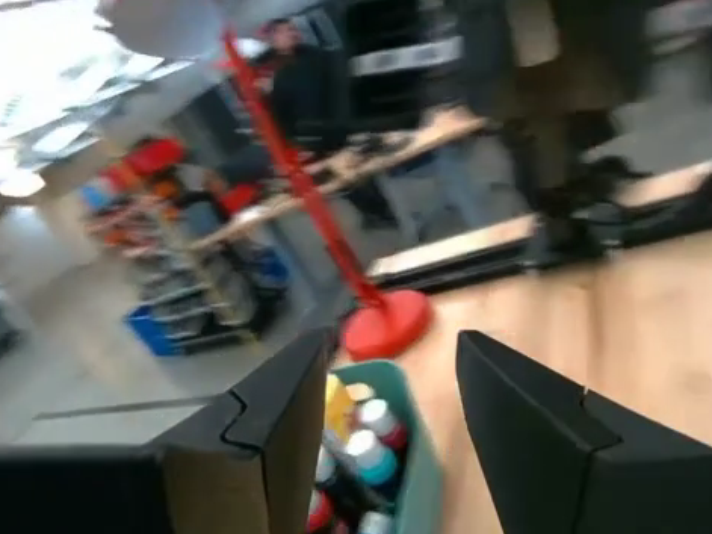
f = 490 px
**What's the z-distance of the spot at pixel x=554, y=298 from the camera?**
0.623m.

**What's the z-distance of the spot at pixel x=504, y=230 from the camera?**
0.847m.

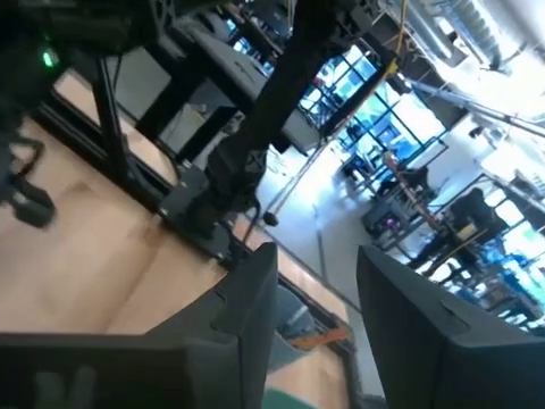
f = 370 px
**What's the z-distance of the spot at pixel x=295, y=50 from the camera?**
0.428m.

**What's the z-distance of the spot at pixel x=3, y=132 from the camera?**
0.269m.

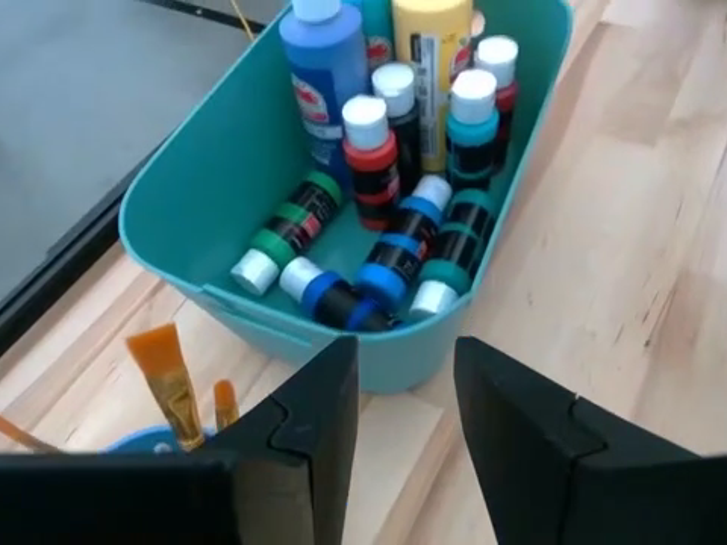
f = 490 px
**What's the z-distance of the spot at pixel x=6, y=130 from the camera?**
2.022m.

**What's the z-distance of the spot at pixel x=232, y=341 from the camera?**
0.338m.

